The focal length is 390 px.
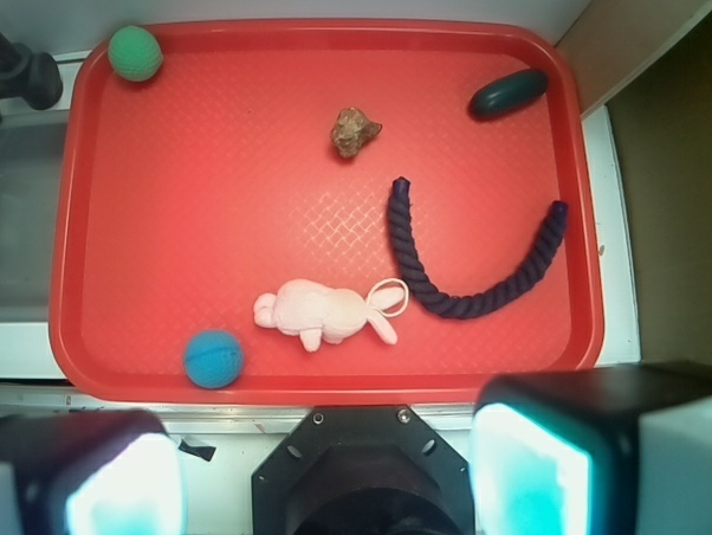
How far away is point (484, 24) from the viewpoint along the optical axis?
32.1 cm

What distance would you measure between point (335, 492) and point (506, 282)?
0.19m

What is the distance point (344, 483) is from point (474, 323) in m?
0.15

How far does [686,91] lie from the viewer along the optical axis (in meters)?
0.26

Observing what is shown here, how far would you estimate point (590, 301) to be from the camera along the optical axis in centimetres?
29.8

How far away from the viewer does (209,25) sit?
0.30m

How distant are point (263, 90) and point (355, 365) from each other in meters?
0.23

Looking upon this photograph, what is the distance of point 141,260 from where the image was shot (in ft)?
0.92

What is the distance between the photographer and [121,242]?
0.28m

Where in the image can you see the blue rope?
(473,297)

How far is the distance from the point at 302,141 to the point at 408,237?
11.2 cm

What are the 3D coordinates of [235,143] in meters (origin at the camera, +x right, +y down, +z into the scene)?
(-0.094, -0.097, 0.300)

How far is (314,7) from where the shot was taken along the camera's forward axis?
30.4cm

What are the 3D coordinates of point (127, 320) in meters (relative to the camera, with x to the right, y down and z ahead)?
(-0.170, 0.039, 0.275)

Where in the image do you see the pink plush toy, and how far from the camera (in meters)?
(321,314), 0.262 meters

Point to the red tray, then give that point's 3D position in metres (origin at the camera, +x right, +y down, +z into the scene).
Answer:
(208,199), at (-0.113, -0.052, 0.293)

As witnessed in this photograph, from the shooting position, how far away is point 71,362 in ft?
0.83
